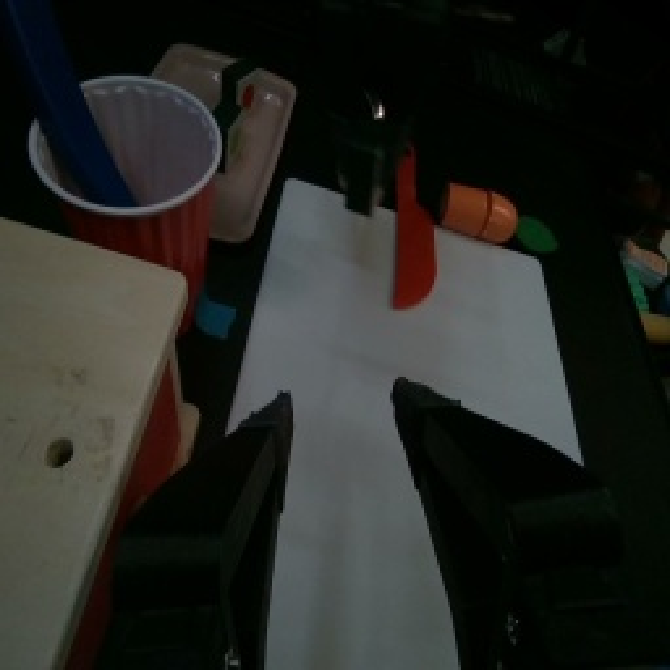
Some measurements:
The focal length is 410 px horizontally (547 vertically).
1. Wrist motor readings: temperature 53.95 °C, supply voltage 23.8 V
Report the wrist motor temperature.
The wrist motor temperature is 53.95 °C.
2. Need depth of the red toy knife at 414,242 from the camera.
0.389 m
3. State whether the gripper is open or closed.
Open
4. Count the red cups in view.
There is one red cup.
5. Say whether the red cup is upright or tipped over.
Upright
